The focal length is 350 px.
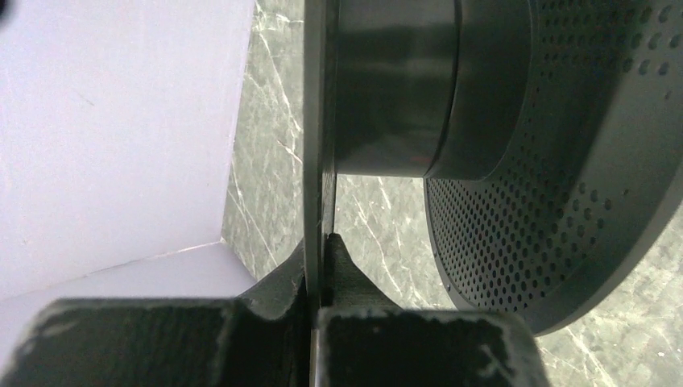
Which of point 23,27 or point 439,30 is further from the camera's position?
point 23,27

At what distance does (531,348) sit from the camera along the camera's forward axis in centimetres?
3.2

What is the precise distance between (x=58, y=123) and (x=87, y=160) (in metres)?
0.06

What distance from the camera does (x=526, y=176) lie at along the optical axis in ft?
0.36

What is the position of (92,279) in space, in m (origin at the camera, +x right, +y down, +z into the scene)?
(-0.430, 0.145, 0.596)

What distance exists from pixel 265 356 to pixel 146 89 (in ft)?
1.79

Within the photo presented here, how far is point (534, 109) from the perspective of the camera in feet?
0.35

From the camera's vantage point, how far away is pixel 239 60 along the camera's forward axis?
1.800 feet

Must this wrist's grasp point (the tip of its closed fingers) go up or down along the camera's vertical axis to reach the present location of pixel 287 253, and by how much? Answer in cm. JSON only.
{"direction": "down", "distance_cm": 7.6}

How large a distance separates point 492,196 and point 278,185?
1.468 feet

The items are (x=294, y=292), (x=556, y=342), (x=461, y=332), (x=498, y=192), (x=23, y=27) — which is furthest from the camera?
(x=23, y=27)

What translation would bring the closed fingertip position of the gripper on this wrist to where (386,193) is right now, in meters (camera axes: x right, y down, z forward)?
(0.058, -0.020, 0.250)

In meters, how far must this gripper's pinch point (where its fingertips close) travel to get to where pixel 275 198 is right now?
0.42

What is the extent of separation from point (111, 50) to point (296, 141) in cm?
25.9

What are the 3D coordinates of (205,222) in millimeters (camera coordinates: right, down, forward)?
(-274, 55, 704)

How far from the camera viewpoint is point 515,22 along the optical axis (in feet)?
0.35

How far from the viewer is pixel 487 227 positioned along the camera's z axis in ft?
0.43

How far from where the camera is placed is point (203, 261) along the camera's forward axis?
2.299 feet

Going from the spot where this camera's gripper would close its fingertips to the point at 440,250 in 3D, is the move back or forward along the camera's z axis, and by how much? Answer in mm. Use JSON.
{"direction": "forward", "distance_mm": 30}

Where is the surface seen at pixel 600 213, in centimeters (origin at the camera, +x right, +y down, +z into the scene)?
(6.0, 0.4, 7.9)

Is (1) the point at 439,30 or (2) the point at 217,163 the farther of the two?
(2) the point at 217,163

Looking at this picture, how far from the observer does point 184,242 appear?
696mm

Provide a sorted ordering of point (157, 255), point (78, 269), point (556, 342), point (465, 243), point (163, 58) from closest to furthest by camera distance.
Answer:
point (465, 243) < point (556, 342) < point (163, 58) < point (78, 269) < point (157, 255)

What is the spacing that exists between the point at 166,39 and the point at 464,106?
48.6 centimetres

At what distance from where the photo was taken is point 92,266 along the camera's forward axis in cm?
59.4

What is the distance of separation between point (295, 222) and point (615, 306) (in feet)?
1.29

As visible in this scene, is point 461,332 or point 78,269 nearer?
point 461,332
